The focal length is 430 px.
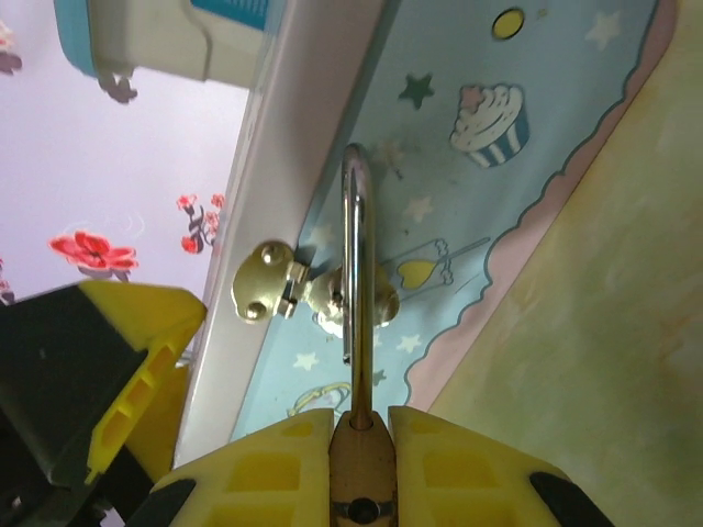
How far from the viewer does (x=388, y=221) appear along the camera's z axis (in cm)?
9.4

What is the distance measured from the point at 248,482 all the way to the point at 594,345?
0.07 m

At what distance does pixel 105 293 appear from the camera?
13.8 centimetres

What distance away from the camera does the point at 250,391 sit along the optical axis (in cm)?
11.8

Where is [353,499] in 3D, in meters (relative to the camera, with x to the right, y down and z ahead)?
(0.000, 0.040, 0.071)

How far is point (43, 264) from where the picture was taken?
2.123 feet

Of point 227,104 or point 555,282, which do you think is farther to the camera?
point 227,104

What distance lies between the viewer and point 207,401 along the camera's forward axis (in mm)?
118

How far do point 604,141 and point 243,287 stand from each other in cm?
8.7

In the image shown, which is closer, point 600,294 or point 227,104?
point 600,294

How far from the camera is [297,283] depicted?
0.10m

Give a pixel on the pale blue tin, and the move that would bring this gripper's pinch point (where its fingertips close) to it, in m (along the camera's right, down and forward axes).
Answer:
[527,165], offset (0.036, -0.058, -0.001)

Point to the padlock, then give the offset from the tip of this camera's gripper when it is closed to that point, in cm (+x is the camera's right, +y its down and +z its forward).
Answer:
[360,461], offset (-0.1, -0.1, -1.6)

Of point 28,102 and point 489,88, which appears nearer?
point 489,88

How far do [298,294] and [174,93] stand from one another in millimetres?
507

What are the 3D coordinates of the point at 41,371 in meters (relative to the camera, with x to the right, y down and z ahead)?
(-0.088, 0.030, 0.119)

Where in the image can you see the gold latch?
(264, 288)

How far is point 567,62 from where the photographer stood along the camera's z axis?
0.268 feet

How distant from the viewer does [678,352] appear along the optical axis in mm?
72
